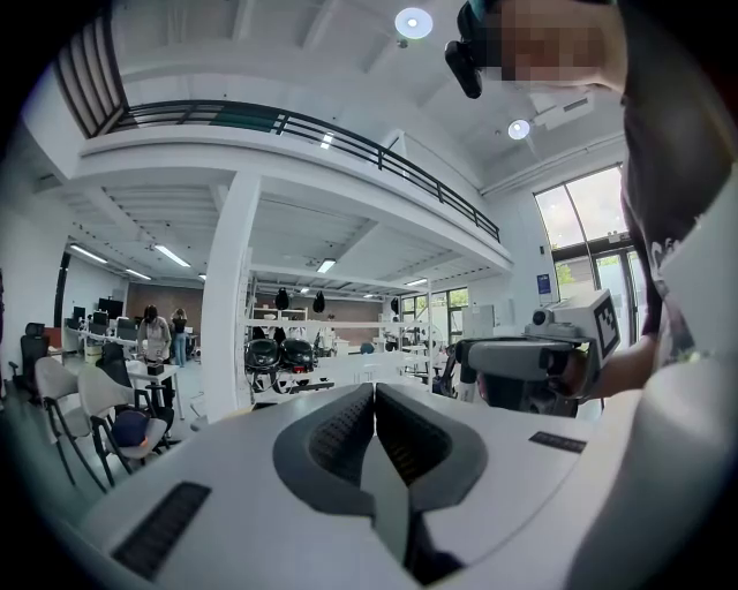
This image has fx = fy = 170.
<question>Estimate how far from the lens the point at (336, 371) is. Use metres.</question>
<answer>1.425</answer>
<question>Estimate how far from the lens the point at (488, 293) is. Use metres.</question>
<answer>4.221</answer>
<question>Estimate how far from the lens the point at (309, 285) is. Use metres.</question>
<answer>2.075</answer>
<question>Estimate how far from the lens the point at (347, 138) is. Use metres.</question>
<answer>2.015</answer>
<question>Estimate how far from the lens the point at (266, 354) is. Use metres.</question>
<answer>1.221</answer>
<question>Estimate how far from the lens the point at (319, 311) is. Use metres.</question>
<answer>1.989</answer>
